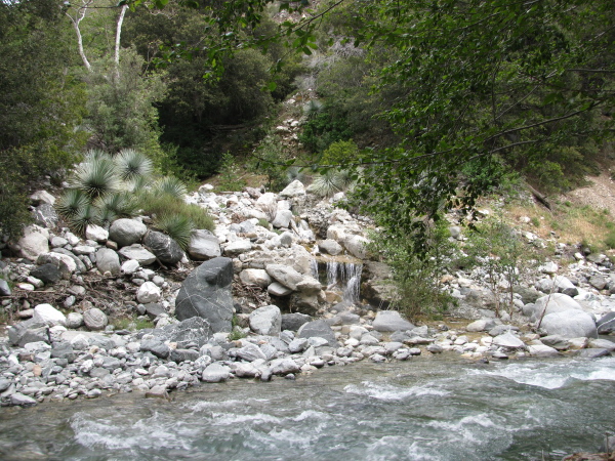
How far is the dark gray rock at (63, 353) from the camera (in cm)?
578.5
